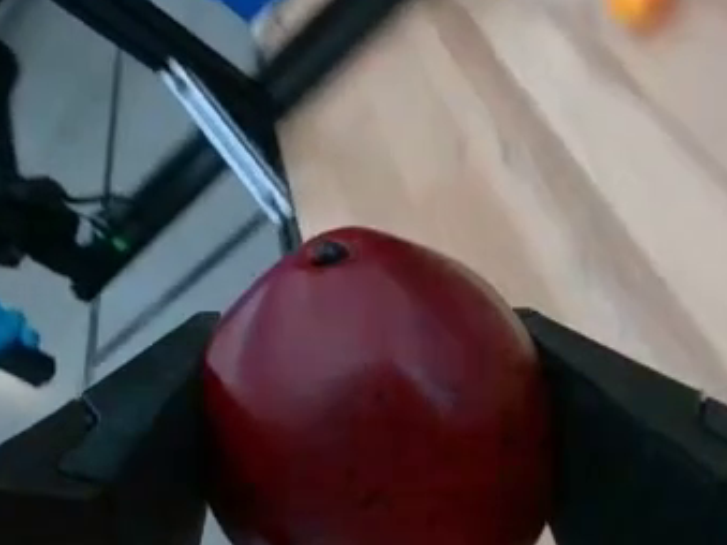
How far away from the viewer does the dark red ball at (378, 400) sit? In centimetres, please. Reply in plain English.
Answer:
The dark red ball at (378, 400) sits about 7.4 cm away.
